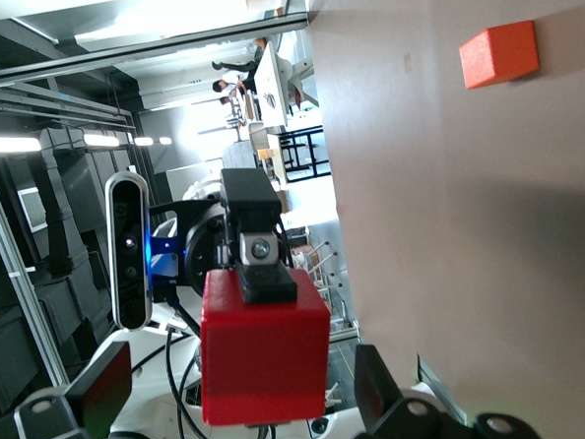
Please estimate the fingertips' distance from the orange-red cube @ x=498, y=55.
Something like 38.5 cm.

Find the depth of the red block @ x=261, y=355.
Close to 13.9 cm.

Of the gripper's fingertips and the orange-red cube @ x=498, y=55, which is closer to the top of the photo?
The orange-red cube @ x=498, y=55 is nearer the top of the photo than the gripper's fingertips.

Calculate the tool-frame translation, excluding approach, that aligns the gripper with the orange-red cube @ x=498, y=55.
The gripper should go 23.9 cm right and 19.2 cm up.

